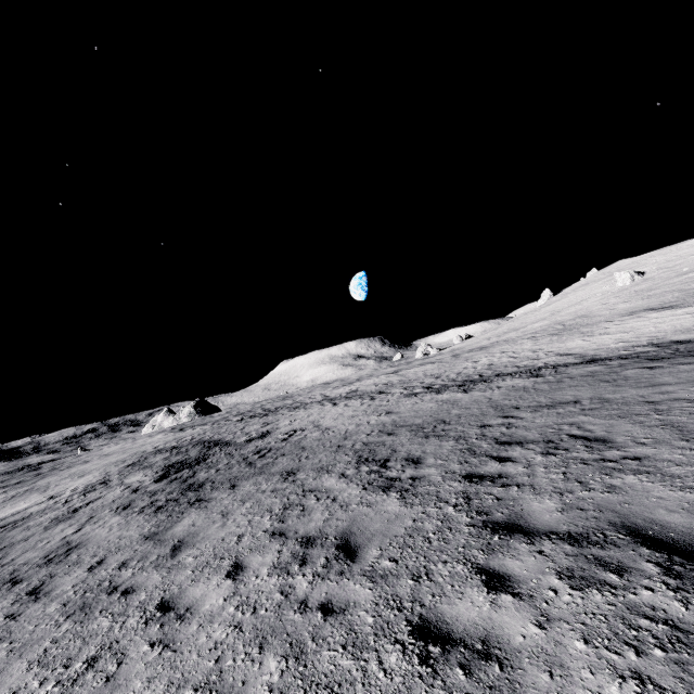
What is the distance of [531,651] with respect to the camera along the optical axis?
305 centimetres

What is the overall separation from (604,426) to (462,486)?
412 cm

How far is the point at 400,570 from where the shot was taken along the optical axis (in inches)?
183

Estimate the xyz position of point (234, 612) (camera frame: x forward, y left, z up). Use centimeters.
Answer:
(467, 151, -357)

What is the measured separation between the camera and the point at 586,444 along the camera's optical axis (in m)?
7.43

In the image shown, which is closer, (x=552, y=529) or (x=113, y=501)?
(x=552, y=529)

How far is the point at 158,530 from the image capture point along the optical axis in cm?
880

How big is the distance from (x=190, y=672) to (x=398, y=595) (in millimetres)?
2433

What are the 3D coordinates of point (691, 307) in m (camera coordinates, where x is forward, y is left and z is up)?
(26.17, -25.97, 2.99)

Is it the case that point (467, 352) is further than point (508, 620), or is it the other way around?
point (467, 352)

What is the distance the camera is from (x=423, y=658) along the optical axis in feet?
10.6

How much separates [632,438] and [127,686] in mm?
9074

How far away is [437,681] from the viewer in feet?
9.81

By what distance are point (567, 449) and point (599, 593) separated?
448cm

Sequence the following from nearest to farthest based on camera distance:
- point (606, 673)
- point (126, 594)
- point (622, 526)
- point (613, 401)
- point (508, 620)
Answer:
point (606, 673) < point (508, 620) < point (622, 526) < point (126, 594) < point (613, 401)

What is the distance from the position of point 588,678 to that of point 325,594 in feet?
9.57

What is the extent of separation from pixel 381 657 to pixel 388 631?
0.32 metres

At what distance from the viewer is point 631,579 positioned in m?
3.55

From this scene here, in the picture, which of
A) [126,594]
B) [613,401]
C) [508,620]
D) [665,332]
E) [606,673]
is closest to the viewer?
[606,673]

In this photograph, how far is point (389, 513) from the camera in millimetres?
6473

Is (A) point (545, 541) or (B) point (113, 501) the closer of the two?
(A) point (545, 541)

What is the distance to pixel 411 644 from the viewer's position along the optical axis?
344 centimetres

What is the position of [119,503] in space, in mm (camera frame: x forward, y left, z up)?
(13031, 8531, -5884)
